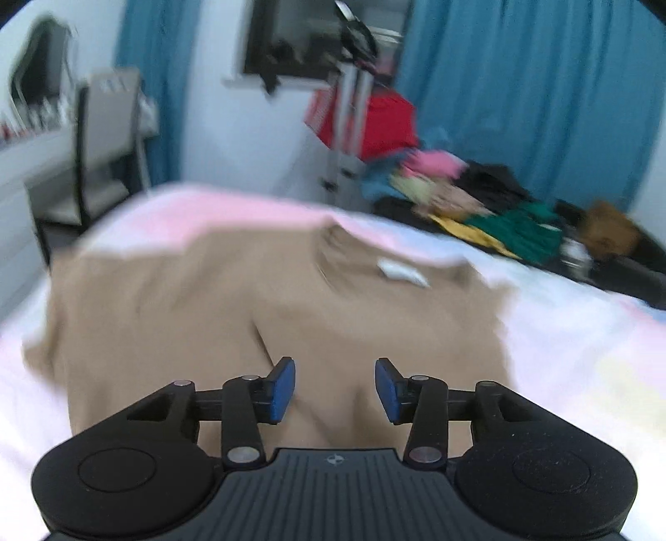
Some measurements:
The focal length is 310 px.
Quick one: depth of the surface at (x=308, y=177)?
145.8 cm or so.

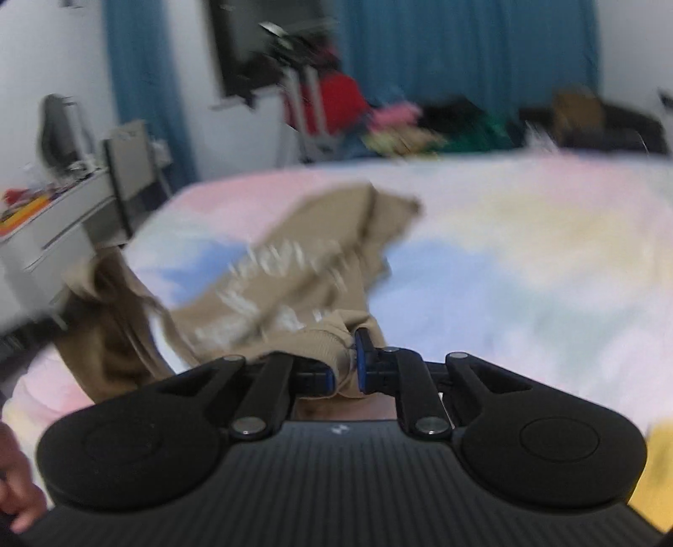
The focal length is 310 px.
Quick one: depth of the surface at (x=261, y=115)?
166.8 cm or so.

